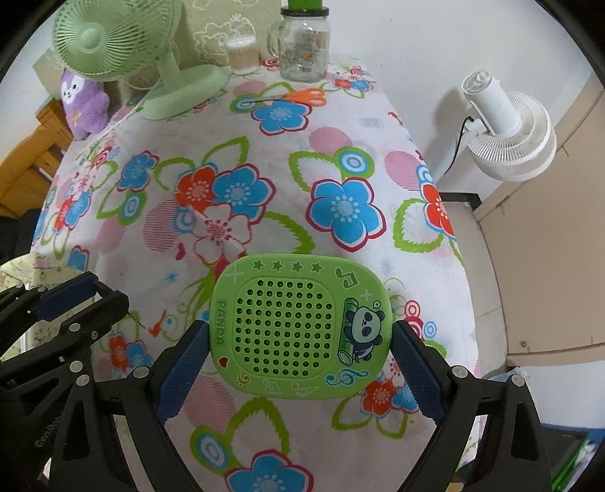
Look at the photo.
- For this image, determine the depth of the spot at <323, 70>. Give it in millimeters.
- ~299 mm
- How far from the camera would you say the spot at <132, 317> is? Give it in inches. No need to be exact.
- ~8 in
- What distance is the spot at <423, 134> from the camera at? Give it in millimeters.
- ~607 mm
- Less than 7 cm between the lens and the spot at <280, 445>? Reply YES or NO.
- NO
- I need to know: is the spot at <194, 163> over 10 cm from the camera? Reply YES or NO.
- YES
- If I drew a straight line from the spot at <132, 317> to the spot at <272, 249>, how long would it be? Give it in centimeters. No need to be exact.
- ~17 cm
